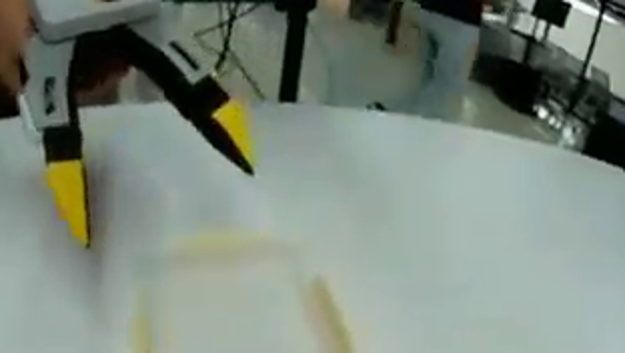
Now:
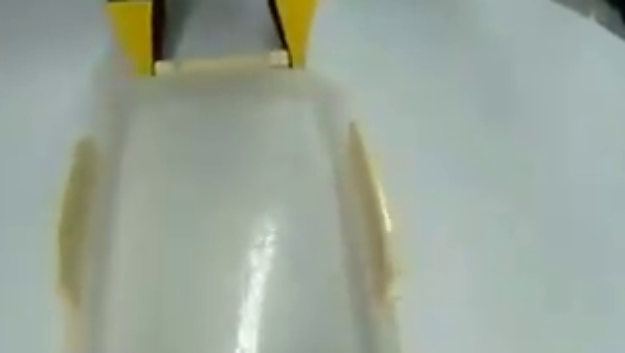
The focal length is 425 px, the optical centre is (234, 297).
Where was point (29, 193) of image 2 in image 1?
[52, 347]
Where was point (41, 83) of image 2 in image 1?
[35, 259]
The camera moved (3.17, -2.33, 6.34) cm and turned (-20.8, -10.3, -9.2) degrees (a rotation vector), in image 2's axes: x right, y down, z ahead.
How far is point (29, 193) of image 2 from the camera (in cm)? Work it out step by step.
Same point in image 1: (52, 347)
Lens distortion: too large to triangulate
Depth by eye ≈ 16.6 cm
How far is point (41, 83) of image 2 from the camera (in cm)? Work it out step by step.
Same point in image 1: (35, 259)
Lens distortion: too large to triangulate
Depth by eye ≈ 19.6 cm
